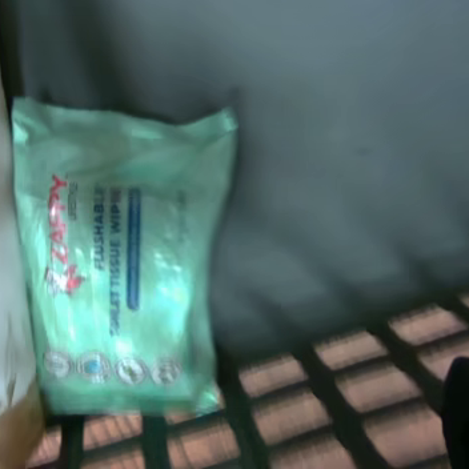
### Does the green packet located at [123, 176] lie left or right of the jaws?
left

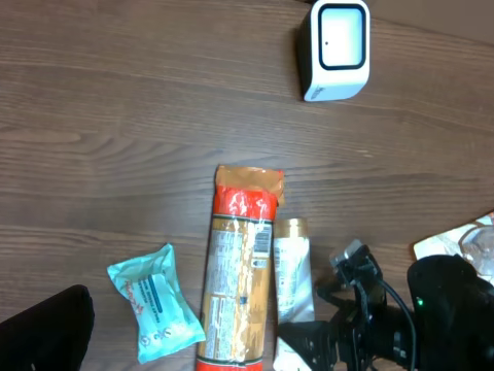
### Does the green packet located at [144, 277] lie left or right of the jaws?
left

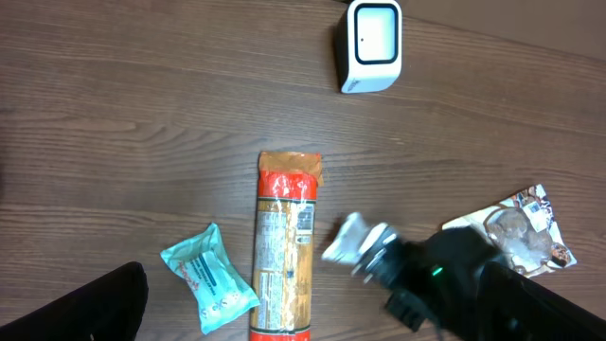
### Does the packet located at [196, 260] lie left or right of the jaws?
left

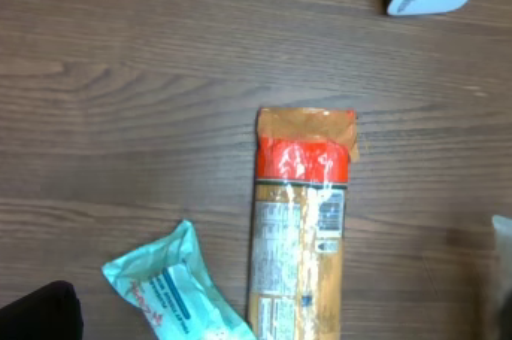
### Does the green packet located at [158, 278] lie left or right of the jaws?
left

